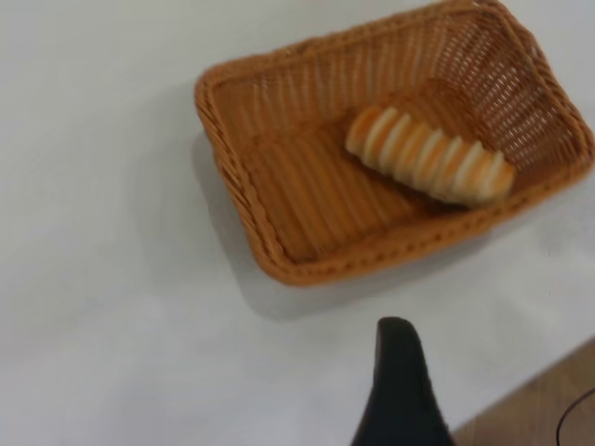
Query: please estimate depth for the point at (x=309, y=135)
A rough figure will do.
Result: 0.53 m
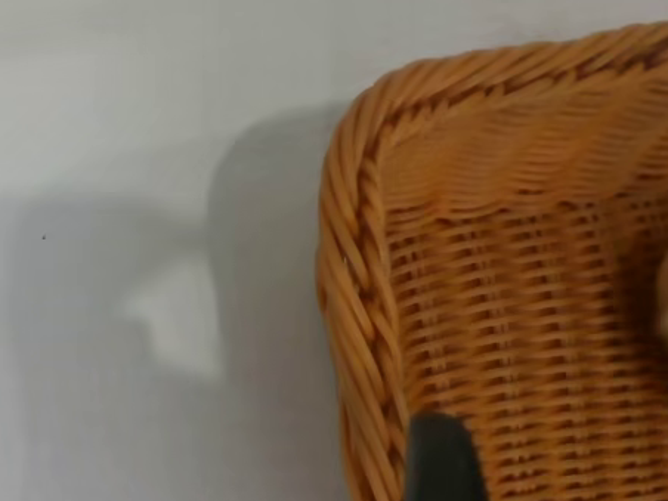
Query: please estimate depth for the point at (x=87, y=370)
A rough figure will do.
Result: 0.28 m
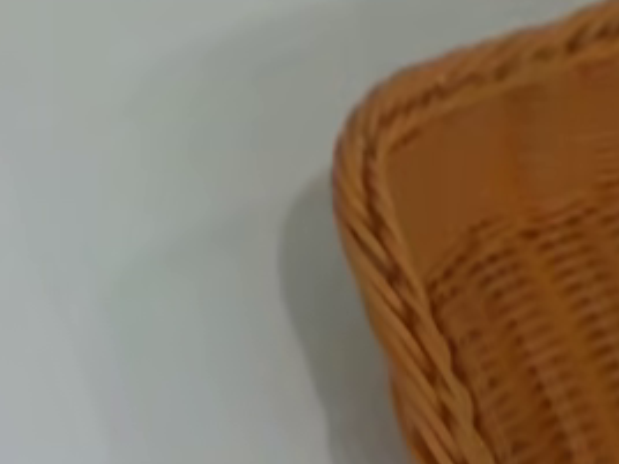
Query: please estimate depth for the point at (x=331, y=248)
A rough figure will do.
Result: 0.46 m
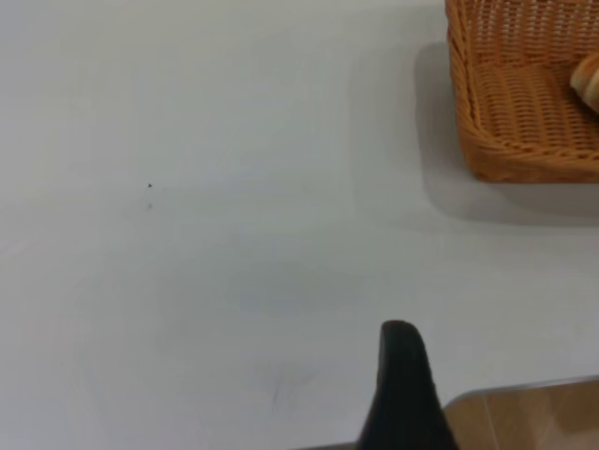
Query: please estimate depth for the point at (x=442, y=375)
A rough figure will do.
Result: 0.42 m
